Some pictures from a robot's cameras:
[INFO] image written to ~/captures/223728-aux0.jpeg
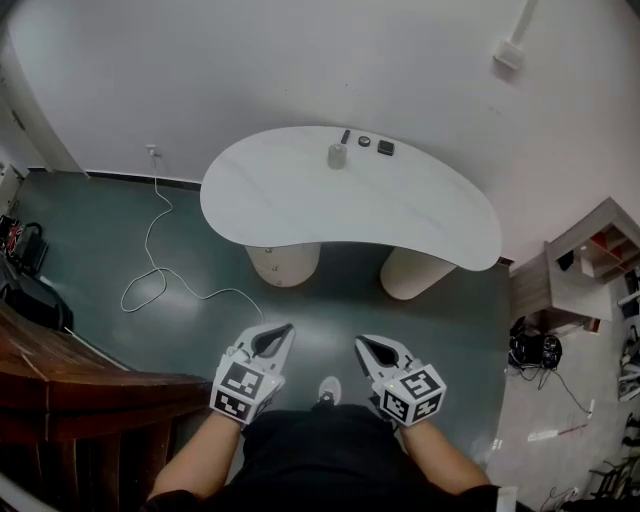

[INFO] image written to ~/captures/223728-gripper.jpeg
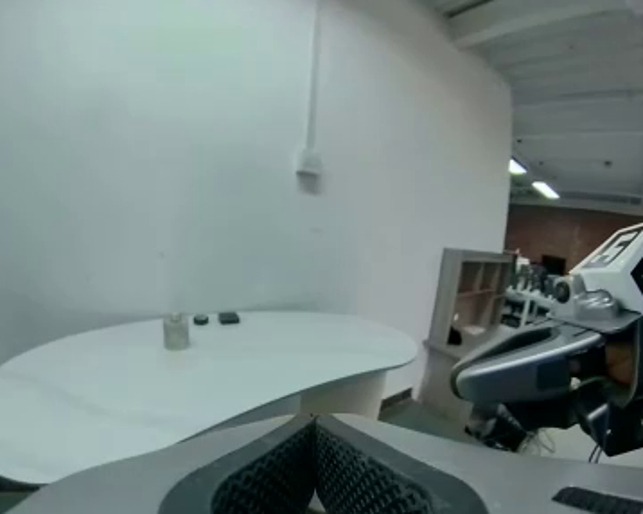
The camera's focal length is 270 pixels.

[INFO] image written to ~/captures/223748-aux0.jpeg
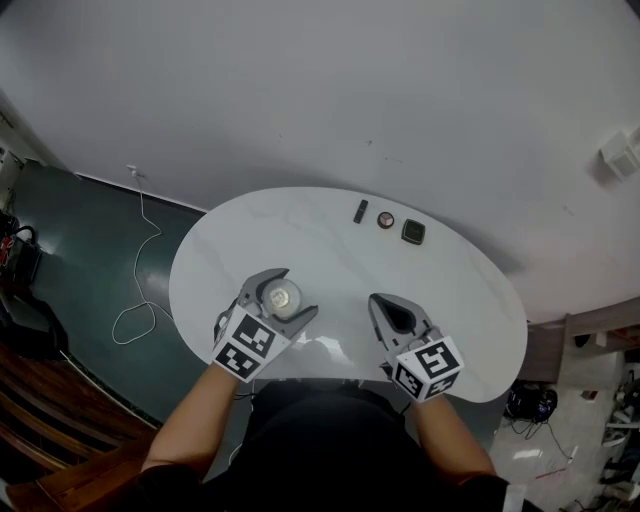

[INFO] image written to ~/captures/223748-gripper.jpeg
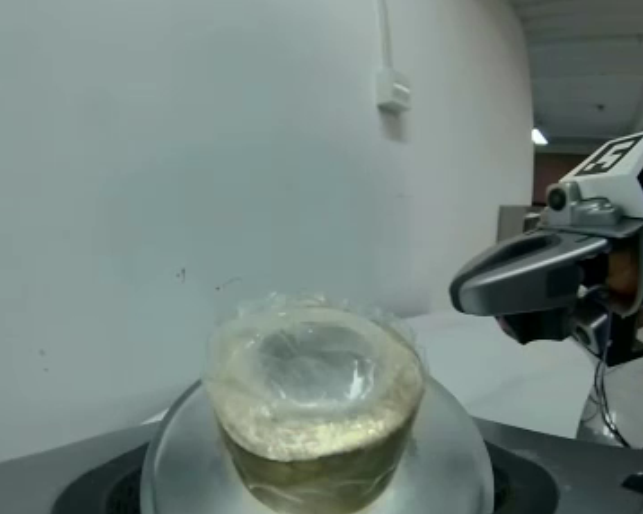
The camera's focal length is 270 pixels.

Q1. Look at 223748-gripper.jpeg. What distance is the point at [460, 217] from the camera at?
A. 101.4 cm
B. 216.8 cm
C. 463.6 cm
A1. A. 101.4 cm

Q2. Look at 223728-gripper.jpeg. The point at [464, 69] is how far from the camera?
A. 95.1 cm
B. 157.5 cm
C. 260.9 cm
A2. B. 157.5 cm

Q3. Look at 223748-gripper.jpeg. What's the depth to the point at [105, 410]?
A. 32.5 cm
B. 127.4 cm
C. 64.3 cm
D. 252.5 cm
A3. A. 32.5 cm

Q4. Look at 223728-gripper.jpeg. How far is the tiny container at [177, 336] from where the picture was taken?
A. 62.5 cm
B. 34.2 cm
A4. A. 62.5 cm

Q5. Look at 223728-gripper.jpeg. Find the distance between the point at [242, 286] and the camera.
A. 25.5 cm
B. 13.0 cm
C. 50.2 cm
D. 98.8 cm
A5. D. 98.8 cm

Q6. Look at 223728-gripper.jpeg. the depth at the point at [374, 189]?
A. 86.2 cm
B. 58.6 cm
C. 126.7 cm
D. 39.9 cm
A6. C. 126.7 cm

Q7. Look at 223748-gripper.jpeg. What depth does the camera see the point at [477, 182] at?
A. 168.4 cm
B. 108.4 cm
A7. B. 108.4 cm

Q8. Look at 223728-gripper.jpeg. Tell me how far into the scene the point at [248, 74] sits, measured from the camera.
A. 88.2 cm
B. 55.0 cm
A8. A. 88.2 cm

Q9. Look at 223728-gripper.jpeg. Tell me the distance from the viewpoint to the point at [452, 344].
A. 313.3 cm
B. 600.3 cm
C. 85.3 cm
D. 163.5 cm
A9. D. 163.5 cm

